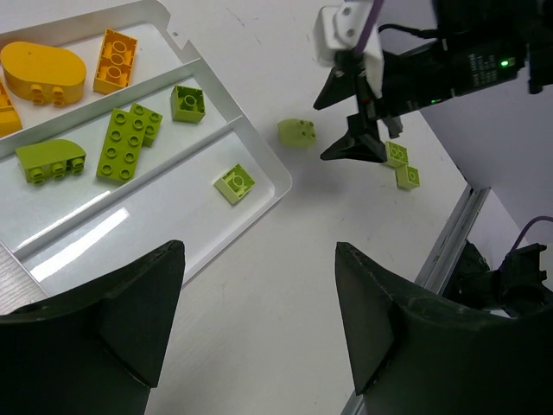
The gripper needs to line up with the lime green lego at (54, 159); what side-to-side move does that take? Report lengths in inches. 6.9 left
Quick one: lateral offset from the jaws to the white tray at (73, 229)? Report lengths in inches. 6.7 left
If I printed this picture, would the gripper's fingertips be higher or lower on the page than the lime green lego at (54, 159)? lower
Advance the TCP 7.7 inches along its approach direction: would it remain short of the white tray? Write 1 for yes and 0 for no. 0
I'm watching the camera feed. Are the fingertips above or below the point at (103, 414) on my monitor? above
